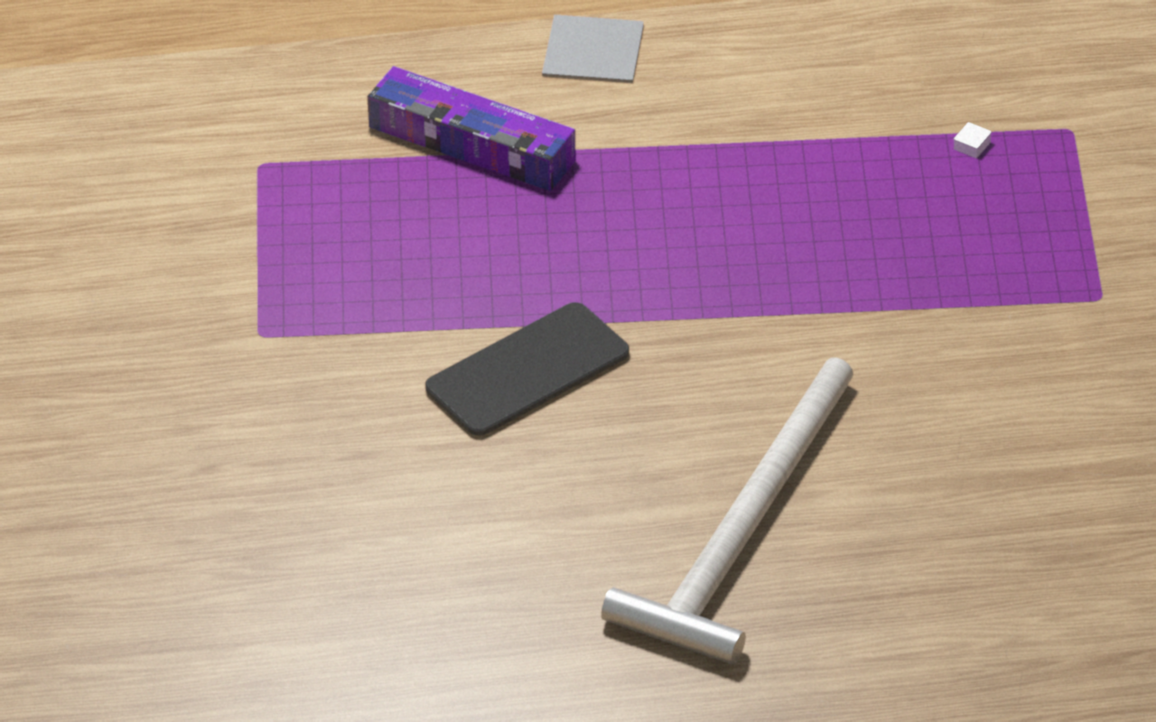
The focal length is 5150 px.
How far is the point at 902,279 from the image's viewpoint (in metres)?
4.233

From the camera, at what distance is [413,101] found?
4.348 meters

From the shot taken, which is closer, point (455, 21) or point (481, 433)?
point (481, 433)

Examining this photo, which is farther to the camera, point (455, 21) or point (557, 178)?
point (455, 21)

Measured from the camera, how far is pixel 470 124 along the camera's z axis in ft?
14.189

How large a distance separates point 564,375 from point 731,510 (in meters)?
0.212

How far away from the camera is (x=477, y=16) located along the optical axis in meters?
5.709

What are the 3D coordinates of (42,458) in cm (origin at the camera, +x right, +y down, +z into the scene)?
(-42.6, 7.7, 409.9)

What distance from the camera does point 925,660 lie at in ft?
12.881

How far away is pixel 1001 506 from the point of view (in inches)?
159.18

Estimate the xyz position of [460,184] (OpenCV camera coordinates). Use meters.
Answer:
(-0.099, -0.148, 4.326)

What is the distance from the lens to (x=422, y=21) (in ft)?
18.716

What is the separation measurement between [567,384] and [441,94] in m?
0.343

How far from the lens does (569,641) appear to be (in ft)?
12.947

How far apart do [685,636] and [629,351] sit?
332mm

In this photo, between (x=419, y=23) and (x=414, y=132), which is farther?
(x=419, y=23)

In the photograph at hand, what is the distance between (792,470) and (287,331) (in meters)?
0.443
